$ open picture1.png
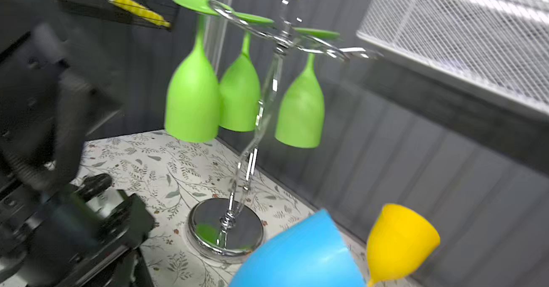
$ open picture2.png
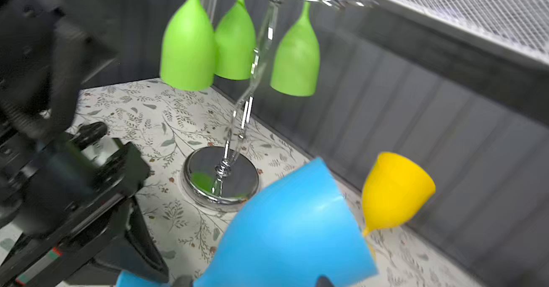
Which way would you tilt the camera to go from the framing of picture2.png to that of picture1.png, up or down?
Up

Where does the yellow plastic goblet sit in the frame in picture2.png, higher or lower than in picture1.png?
Higher

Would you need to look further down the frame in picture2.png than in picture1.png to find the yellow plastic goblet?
No

